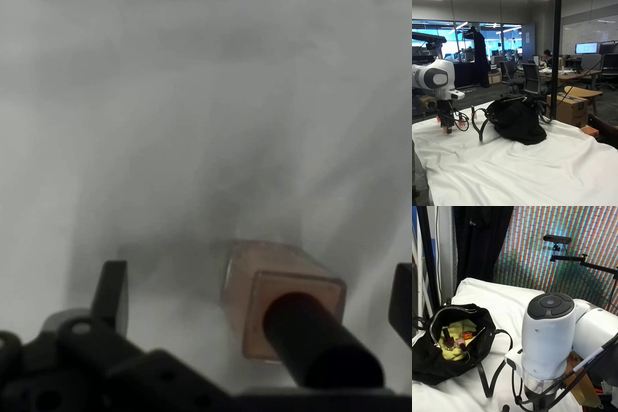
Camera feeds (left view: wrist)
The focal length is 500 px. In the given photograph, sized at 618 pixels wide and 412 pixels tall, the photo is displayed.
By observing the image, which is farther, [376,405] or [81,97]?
[81,97]

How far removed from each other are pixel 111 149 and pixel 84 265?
0.043 meters

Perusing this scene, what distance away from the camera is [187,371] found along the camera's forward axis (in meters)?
0.092

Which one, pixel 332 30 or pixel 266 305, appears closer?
pixel 266 305

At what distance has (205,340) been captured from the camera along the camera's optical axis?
183 millimetres

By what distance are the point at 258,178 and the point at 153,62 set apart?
5.3 cm

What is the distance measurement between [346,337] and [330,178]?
6.7cm

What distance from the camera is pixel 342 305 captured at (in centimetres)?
14.7

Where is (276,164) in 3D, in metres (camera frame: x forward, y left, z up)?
(0.173, -0.024, 0.014)

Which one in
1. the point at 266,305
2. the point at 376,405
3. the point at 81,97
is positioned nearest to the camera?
the point at 376,405

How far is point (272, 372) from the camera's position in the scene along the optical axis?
187 millimetres

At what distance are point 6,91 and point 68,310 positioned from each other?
0.079m

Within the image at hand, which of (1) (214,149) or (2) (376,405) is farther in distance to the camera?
(1) (214,149)

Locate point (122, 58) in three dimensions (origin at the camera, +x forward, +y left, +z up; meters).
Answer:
(0.163, 0.028, 0.049)

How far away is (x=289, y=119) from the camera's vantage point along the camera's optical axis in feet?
0.560

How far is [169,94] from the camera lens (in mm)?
166

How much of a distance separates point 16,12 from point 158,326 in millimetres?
118

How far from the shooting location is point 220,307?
180mm

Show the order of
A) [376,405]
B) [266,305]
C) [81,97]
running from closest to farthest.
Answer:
[376,405], [266,305], [81,97]

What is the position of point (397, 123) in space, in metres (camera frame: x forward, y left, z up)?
(0.174, -0.065, 0.028)

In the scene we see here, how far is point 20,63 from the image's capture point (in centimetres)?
16.0

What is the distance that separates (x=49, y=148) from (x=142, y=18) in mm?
53

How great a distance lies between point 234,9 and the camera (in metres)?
0.163
